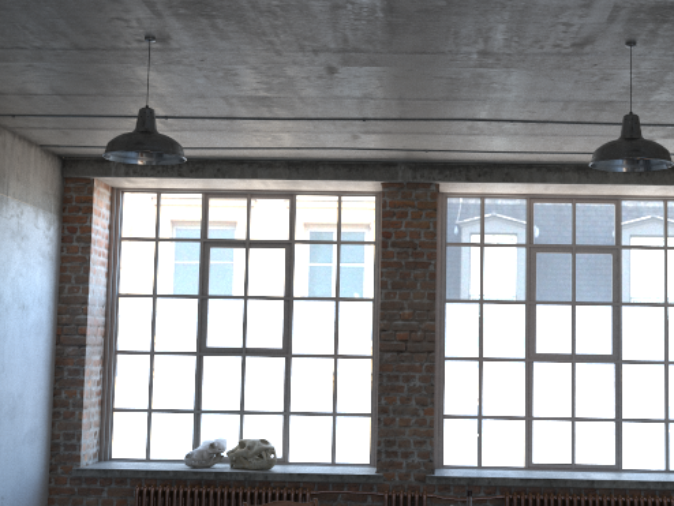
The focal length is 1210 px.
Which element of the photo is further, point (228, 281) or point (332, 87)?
point (228, 281)

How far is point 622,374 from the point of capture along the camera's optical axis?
41.1ft

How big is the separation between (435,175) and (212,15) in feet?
17.5

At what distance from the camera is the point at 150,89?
8.97 metres

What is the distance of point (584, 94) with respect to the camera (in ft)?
28.6

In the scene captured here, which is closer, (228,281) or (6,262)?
(6,262)

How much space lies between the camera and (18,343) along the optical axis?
11.1 metres

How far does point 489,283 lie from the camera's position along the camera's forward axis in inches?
500

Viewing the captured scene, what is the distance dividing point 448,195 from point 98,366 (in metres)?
4.04

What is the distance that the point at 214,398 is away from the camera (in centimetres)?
1284

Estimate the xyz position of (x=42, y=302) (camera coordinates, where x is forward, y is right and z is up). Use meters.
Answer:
(11.79, -2.81, -0.47)

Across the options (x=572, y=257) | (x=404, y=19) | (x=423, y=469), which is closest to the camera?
(x=404, y=19)

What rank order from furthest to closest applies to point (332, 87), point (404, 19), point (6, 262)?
point (6, 262) > point (332, 87) > point (404, 19)

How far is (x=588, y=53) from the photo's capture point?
7.53 m

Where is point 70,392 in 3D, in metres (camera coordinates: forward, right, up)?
(12.18, -2.63, -1.37)

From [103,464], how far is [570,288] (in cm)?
513

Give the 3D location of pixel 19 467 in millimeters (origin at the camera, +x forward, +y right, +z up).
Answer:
(11265, -2882, -1946)

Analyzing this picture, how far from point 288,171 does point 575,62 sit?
4812mm

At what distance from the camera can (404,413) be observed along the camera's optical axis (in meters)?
11.9

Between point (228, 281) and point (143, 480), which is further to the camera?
point (228, 281)

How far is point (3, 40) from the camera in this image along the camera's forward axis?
7.66 metres

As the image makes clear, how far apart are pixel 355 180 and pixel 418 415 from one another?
2.39m

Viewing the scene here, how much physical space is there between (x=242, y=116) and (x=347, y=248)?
10.7ft
